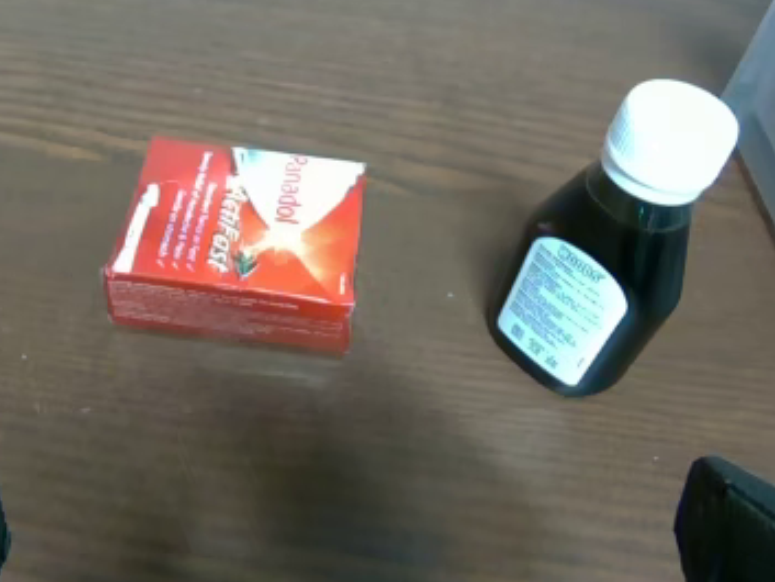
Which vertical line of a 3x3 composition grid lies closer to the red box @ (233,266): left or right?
left
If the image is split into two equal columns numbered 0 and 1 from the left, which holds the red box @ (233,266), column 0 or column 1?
column 0
